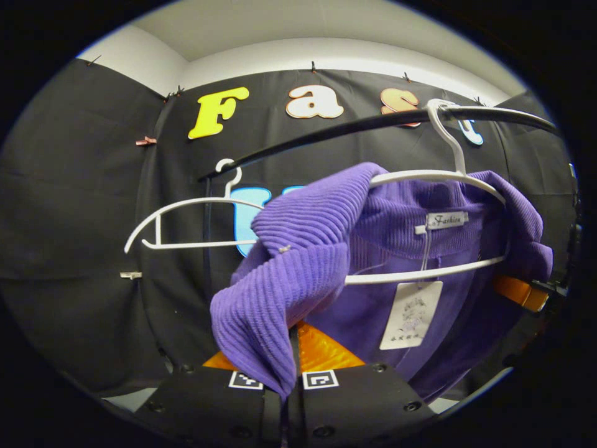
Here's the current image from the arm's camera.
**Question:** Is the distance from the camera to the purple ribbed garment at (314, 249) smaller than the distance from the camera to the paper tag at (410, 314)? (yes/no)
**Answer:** yes

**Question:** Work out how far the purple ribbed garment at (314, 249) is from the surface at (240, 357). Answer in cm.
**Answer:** Straight line: 6 cm.

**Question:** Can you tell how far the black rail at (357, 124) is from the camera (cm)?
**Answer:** It's roughly 19 cm from the lens.

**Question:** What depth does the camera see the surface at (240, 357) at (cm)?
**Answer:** I'd estimate 6 cm.

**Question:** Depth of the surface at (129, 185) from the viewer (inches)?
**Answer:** Close to 27 in.

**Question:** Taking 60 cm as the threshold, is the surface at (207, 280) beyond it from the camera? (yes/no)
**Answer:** no

